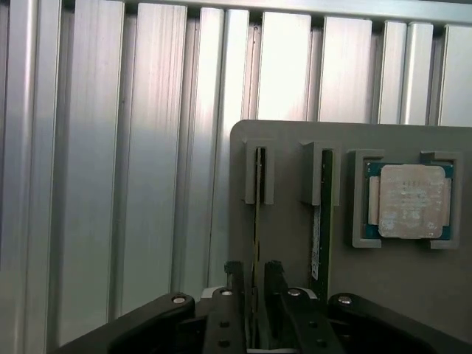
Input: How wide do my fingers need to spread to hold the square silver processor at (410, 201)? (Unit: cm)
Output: roughly 3.9 cm
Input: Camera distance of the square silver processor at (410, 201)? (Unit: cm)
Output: roughly 16.8 cm
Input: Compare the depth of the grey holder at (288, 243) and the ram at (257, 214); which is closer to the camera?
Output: the ram
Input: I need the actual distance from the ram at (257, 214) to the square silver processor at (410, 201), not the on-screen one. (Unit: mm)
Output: roughly 92 mm
